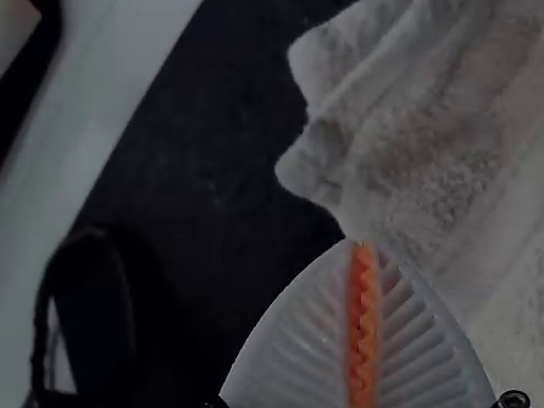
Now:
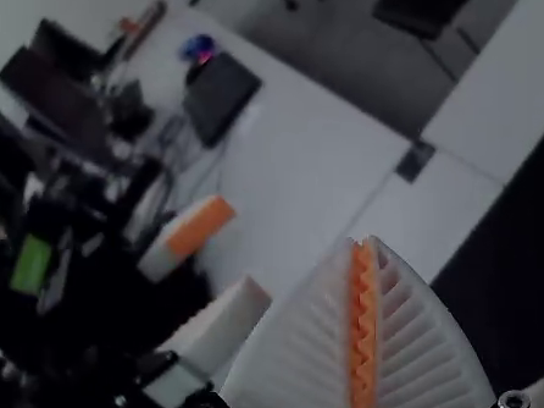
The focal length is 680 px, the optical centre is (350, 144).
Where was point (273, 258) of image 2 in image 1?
out of view
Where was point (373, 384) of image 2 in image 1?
moved
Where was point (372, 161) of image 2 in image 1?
out of view
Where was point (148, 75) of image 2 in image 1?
out of view
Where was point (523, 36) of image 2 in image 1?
out of view
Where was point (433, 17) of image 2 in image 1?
out of view
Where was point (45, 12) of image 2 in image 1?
out of view
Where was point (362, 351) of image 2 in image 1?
moved
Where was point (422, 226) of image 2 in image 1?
out of view
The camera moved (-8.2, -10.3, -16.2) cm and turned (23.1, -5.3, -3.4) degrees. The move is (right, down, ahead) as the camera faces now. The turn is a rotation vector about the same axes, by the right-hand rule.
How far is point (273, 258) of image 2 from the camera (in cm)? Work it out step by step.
Same point in image 1: out of view, so can't triangulate
Depth by eye ≈ 88.4 cm
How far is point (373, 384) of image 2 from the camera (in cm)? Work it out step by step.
Same point in image 1: it moved, so can't triangulate
Depth by eye ≈ 10.5 cm
